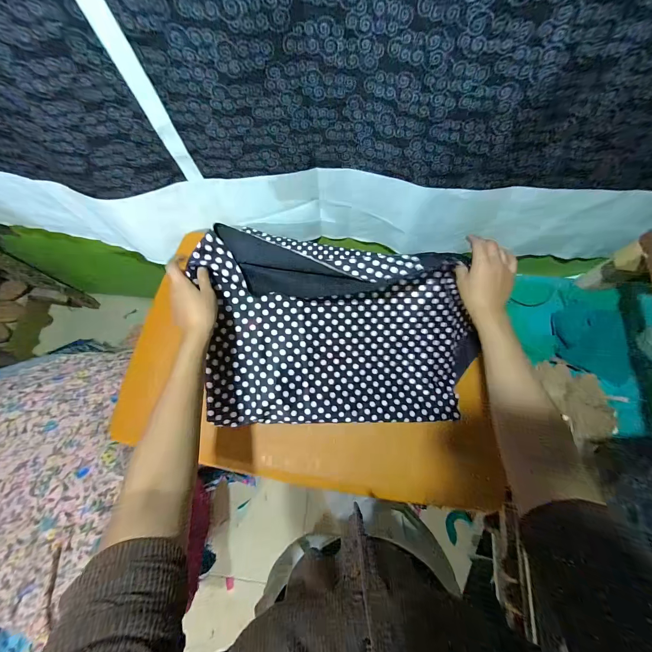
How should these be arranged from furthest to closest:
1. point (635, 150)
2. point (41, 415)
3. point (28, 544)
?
point (41, 415) > point (28, 544) > point (635, 150)

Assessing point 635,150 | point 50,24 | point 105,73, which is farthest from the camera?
point 635,150

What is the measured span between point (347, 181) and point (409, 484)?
0.58 meters

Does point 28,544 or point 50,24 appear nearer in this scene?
point 50,24

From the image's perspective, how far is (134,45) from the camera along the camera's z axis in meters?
0.36

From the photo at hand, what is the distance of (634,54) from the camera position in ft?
1.13

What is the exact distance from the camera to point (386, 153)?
0.51 meters

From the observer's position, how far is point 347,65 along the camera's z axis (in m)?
0.40

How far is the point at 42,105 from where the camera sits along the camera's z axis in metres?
0.40

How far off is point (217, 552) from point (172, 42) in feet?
4.50

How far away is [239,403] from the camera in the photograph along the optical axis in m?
0.52

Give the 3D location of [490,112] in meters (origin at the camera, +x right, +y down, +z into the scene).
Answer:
(0.229, -0.298, 0.415)

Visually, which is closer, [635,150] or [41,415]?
[635,150]

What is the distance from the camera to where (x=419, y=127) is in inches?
17.81

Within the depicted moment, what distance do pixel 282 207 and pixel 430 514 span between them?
46.60 inches

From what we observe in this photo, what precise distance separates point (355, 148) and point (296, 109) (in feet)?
0.39

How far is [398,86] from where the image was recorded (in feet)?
1.34

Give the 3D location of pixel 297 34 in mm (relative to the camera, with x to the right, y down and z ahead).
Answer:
(-34, -358, 365)

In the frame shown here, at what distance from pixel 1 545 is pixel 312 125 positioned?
94.3cm

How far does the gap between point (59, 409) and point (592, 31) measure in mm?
1094

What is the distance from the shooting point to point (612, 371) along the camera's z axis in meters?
0.65

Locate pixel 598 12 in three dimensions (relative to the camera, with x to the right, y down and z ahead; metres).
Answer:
(0.282, -0.324, 0.308)
